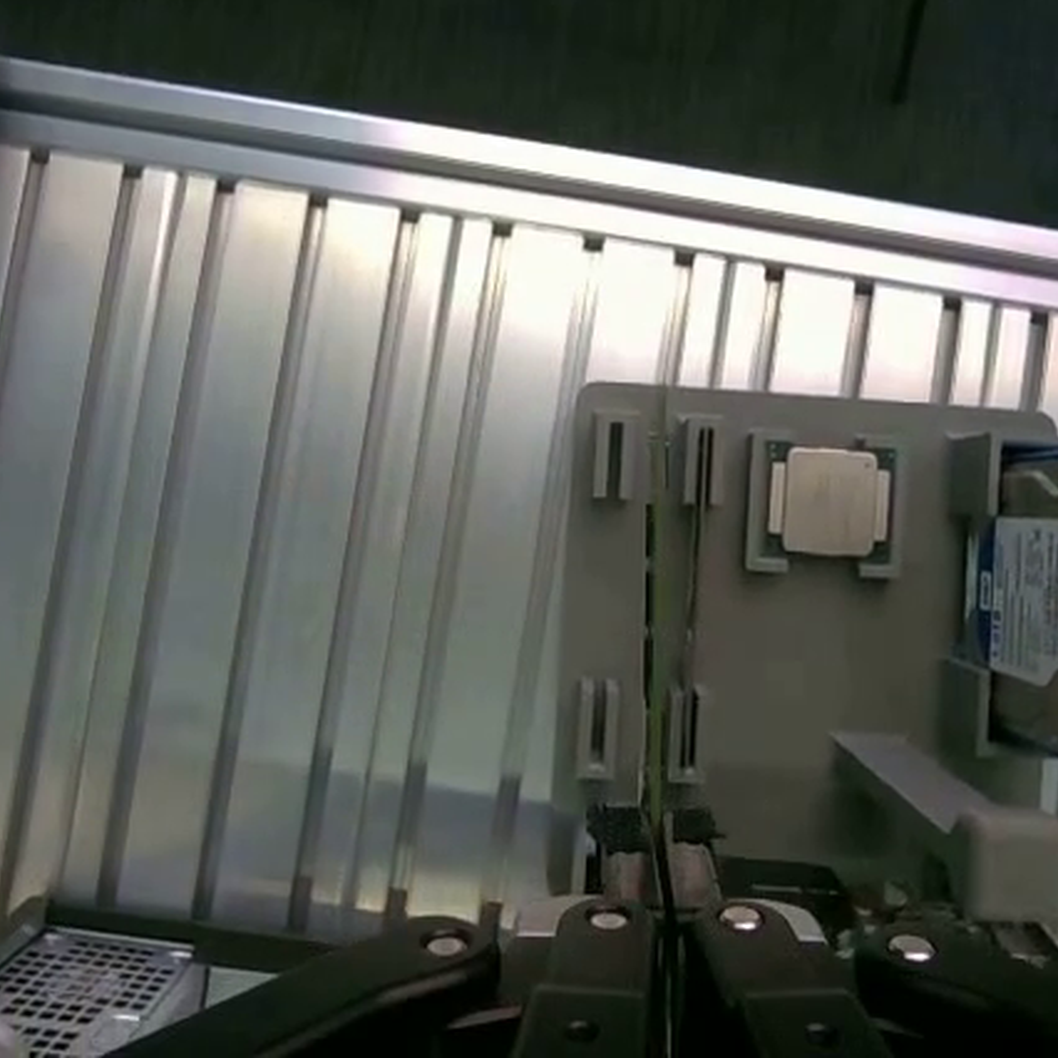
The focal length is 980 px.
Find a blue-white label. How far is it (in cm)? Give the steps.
Location: (1049, 574)
Edges: (1049, 520), (1049, 681)
Apparent size = 681 − 520 = 161 px
True size ≈ 5.6 cm
Distance = focal length × true size / apparent size = 980 × 5.6 / 161 = 34.1 cm
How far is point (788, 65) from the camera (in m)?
1.27
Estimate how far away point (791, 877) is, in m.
0.37
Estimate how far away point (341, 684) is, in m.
0.41
